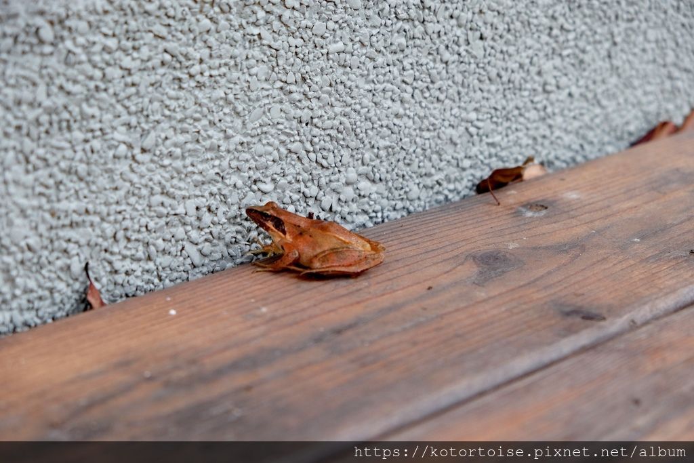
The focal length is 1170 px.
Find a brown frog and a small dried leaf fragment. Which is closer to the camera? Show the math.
Brown frog: at (312, 244), depth ≈ 38.1 cm
Small dried leaf fragment: at (510, 176), depth ≈ 45.4 cm
Compare the depths: 38.1 < 45.4
Closer: brown frog
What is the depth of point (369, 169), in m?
0.416
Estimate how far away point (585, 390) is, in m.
0.315
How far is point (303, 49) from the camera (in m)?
0.387
